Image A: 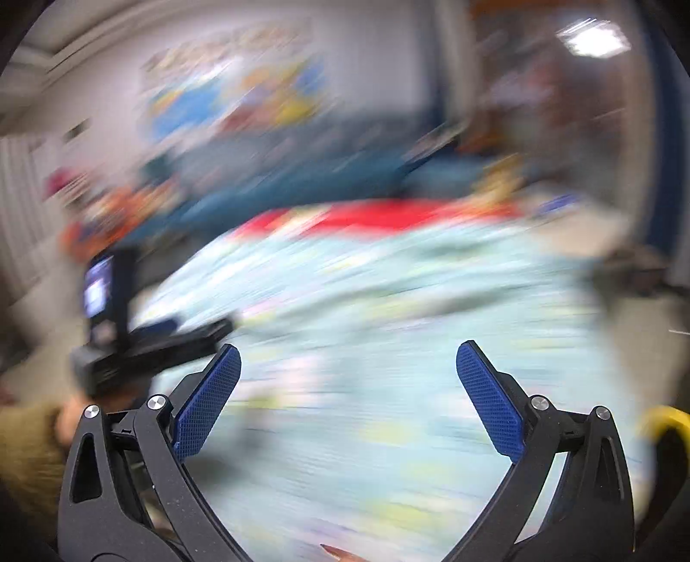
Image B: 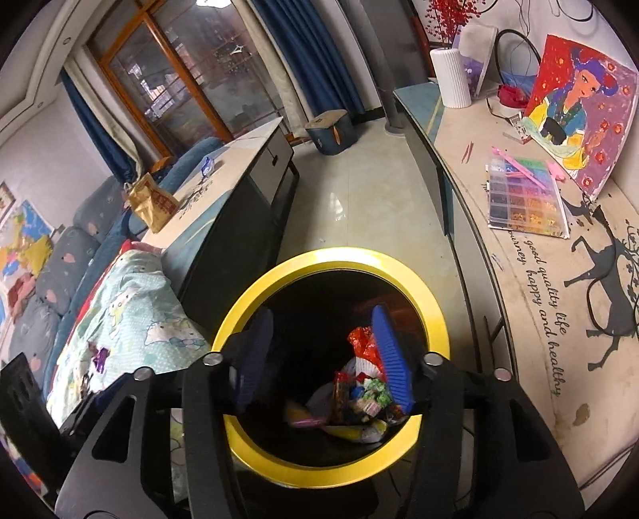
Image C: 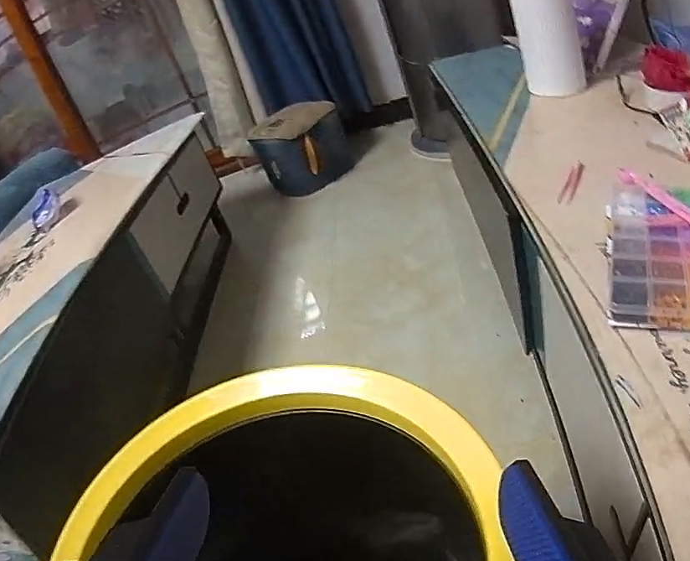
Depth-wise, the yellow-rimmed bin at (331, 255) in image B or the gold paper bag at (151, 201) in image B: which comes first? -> The yellow-rimmed bin is closer to the camera.
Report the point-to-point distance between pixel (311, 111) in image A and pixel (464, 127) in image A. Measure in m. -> I'd say 1.59 m.
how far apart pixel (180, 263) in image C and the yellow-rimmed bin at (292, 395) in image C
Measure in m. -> Looks like 1.02 m.
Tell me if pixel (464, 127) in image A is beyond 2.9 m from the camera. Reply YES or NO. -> NO.
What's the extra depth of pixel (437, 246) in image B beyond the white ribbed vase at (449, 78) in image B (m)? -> 0.31 m, approximately.
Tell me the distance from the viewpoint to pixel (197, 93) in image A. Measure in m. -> It's 1.88 m away.
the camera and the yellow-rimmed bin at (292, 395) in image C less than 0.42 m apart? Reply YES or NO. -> YES.
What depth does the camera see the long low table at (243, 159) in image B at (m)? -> That's 1.04 m.
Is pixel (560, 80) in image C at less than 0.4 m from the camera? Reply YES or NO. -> NO.
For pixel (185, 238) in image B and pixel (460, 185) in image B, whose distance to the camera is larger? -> The more distant is pixel (185, 238) in image B.
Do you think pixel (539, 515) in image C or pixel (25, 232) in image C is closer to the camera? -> Pixel (539, 515) in image C.
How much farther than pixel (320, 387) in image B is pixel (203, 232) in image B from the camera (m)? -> About 0.33 m further away.
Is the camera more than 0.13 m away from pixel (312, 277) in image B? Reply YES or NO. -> YES.
